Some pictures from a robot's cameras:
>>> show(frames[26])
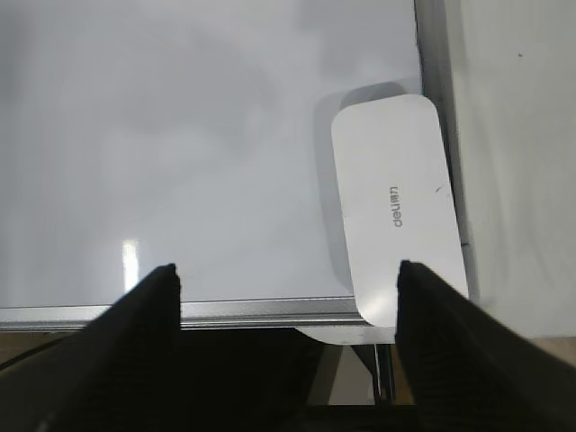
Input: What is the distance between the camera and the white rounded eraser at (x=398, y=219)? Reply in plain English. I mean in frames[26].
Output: The white rounded eraser at (x=398, y=219) sits about 0.25 m away.
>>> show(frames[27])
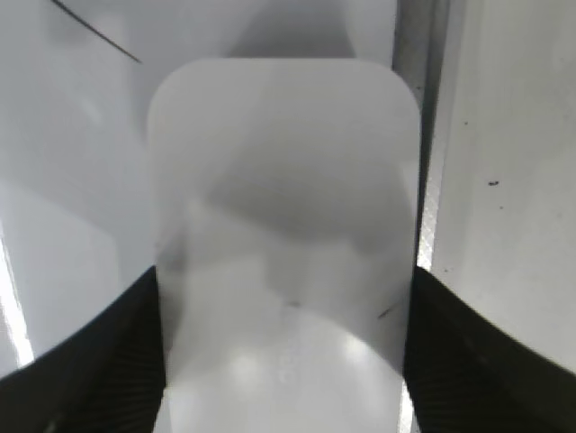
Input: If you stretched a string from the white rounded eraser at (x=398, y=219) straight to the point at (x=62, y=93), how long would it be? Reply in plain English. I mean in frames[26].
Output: Roughly 0.26 m.
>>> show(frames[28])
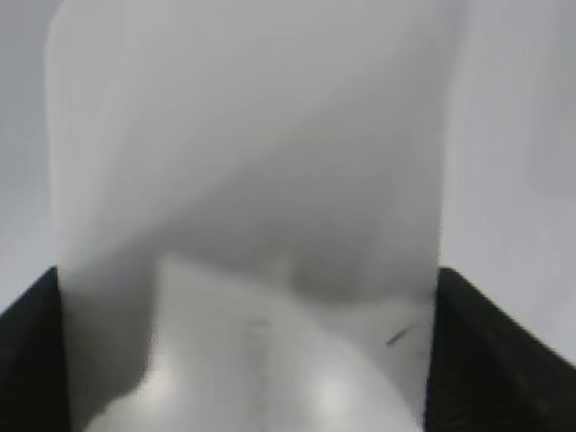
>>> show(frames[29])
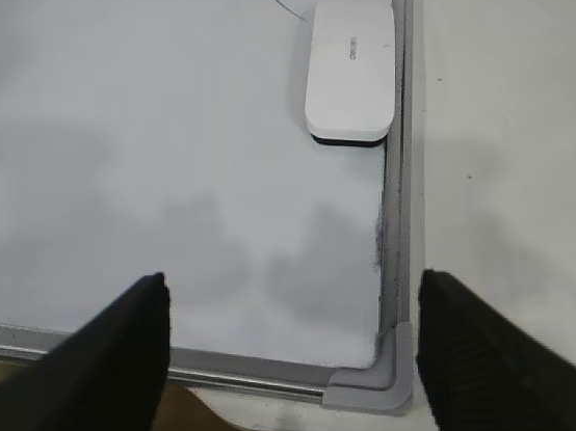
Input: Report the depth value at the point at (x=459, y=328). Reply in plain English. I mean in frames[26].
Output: About 0.09 m from the camera.
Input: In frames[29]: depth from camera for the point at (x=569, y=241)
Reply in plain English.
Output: It's 0.33 m away.
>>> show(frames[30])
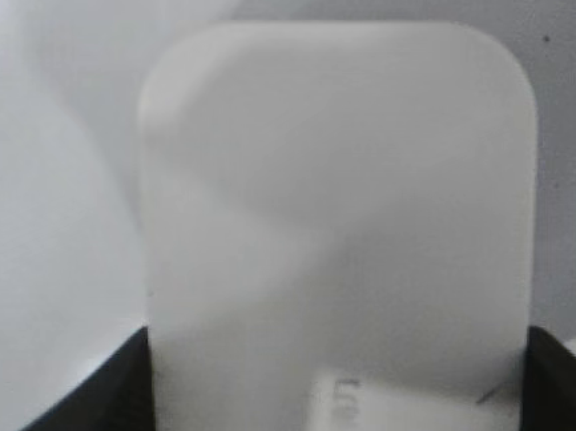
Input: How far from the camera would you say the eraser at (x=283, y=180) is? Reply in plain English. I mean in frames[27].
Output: The eraser at (x=283, y=180) sits about 0.10 m away.
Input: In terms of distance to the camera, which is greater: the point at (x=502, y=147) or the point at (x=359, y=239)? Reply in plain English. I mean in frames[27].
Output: The point at (x=502, y=147) lies farther out.
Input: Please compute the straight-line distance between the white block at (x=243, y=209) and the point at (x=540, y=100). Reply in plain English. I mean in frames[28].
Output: My estimate is 0.16 m.
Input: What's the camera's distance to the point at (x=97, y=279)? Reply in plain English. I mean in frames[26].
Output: It's 0.32 m away.
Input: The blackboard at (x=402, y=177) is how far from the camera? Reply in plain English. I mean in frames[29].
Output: Approximately 0.35 m.
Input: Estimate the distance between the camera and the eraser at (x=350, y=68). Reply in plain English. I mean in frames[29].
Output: 0.36 m or so.
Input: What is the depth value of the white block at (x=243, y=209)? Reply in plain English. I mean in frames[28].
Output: The camera is 0.10 m from the white block at (x=243, y=209).
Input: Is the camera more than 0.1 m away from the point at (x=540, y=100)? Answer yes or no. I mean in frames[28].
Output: Yes
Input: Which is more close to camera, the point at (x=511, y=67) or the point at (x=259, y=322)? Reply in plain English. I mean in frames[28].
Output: The point at (x=259, y=322), it seems.
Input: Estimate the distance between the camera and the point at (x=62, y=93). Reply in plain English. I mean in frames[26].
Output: 0.33 m or so.
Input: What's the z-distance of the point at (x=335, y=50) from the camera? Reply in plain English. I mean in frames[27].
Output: It's roughly 0.12 m from the lens.
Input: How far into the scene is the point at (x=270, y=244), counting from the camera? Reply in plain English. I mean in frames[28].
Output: Depth: 0.11 m.
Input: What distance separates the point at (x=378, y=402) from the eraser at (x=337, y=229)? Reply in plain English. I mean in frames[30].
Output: About 0.03 m apart.
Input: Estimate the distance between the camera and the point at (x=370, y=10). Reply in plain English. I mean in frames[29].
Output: 0.39 m or so.
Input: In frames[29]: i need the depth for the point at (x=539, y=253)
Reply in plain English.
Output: The depth is 0.33 m.
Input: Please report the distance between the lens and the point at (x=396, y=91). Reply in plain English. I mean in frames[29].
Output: Estimated at 0.39 m.
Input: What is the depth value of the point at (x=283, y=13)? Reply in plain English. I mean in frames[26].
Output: Close to 0.30 m.
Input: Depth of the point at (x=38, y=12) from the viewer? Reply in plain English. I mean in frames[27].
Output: Roughly 0.12 m from the viewpoint.
